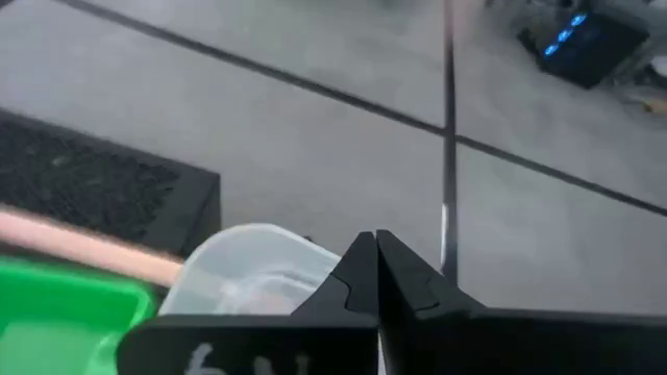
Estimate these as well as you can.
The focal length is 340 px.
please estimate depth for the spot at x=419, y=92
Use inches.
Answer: Somewhere near 24.0 inches.
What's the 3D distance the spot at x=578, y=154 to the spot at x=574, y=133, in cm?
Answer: Roughly 6.2 centimetres in a straight line.
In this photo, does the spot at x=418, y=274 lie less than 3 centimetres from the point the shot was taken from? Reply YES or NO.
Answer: NO
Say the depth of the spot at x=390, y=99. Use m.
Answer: Roughly 0.575 metres.
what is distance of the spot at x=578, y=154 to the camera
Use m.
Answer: 0.640 metres.
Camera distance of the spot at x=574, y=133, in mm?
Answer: The depth is 678 millimetres.
